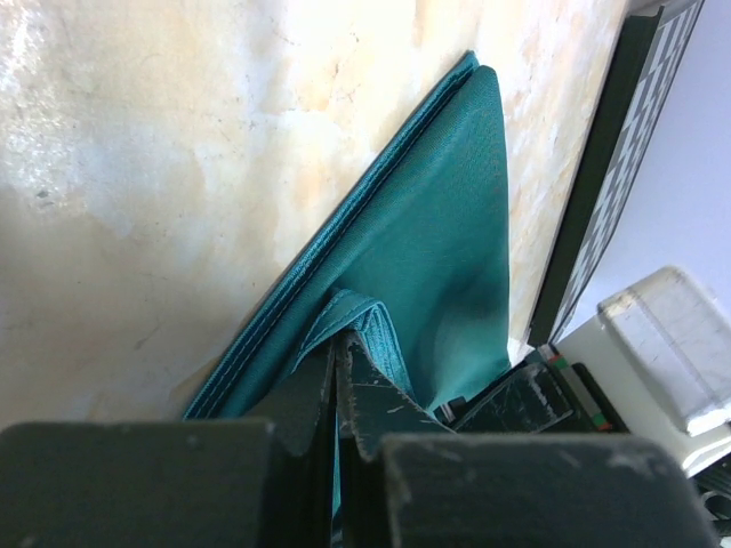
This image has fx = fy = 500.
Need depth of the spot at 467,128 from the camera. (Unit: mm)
166 millimetres
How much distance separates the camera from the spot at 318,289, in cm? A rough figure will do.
13 centimetres
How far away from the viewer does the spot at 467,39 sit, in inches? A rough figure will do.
6 inches
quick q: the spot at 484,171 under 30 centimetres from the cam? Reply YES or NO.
YES
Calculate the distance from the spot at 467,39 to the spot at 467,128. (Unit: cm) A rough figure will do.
3 centimetres
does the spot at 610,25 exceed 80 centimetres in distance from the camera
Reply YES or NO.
NO
